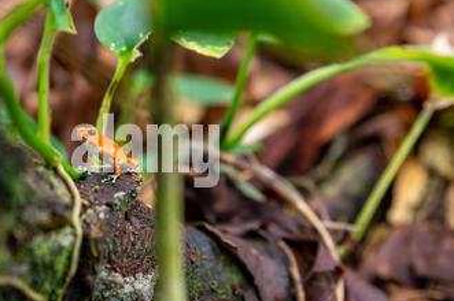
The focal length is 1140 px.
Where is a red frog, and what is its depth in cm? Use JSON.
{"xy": [107, 149], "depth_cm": 39.1}
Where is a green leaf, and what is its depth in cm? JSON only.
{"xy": [139, 28], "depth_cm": 39.0}
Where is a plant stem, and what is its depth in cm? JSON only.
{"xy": [170, 242], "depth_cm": 28.0}
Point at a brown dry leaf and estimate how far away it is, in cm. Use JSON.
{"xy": [266, 289], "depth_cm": 40.8}
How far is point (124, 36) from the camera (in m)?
0.390
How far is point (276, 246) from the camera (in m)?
0.432
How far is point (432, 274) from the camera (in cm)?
51.7
